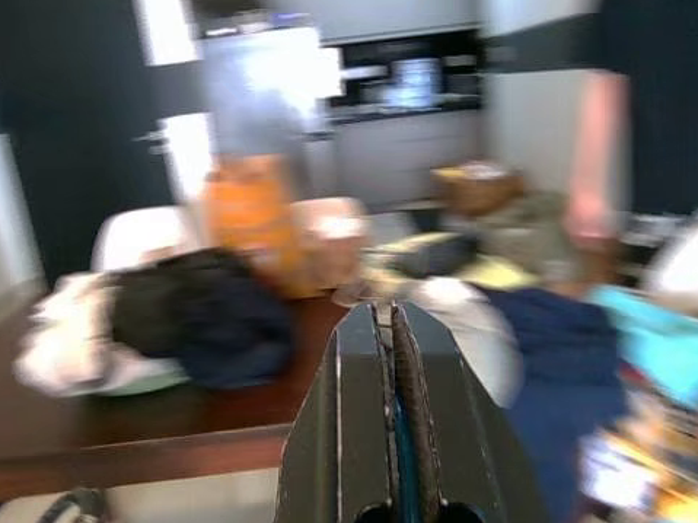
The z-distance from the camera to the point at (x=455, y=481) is 6.8 centimetres.
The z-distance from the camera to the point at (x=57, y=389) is 77.5 centimetres.
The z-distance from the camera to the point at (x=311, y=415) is 7.8 centimetres.
